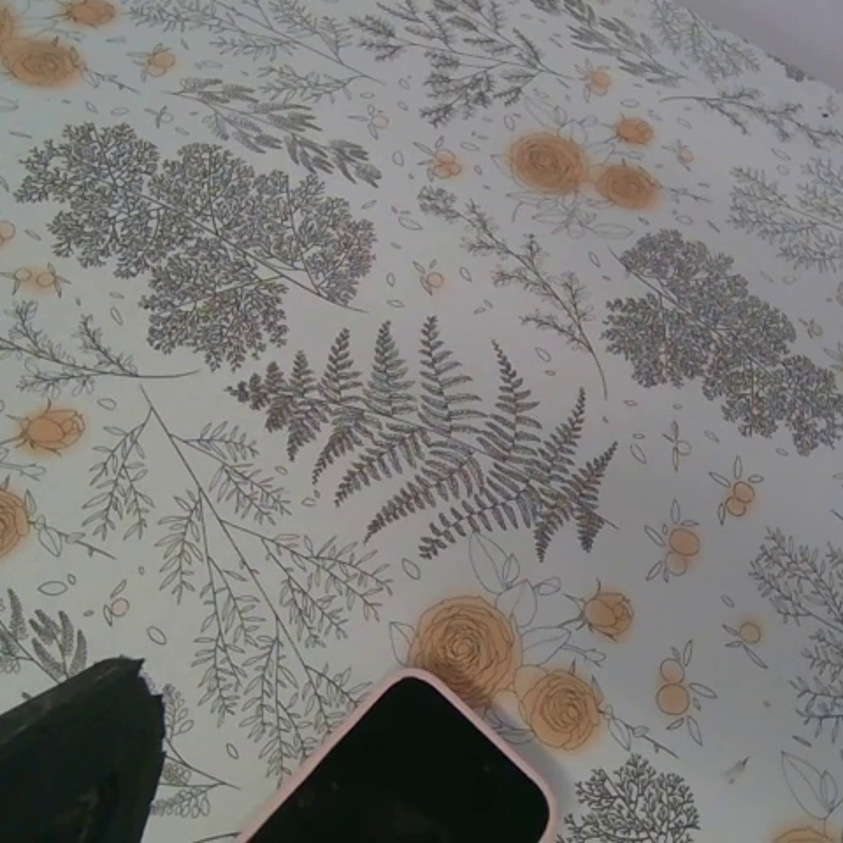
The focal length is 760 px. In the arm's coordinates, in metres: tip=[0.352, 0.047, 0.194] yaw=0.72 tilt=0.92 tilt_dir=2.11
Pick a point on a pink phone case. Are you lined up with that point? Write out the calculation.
Pink phone case: at (401, 675)
Going straight down, the gripper lands at: (407, 760)
Offset right in the image ≈ -0.003 m
Offset up in the image ≈ 0.027 m
Image right, in the arm's axes = (cos(yaw), sin(yaw)) = (cos(0.72), sin(0.72)) = (0.752, 0.659)
Image up, in the arm's axes = (-sin(yaw), cos(yaw)) = (-0.659, 0.752)
Move = offset right × image right + offset up × image up = -0.003 × (0.752, 0.659) + 0.027 × (-0.659, 0.752) = (-0.020, 0.018) m
Goal = tip + move = (0.352, 0.047) + (-0.020, 0.018) = (0.332, 0.065) m
Distance to move = √((-0.020)² + 0.018²) = 0.027 m
Lined up (within 0.02 m)? 0.027 ≥ 0.02, so no
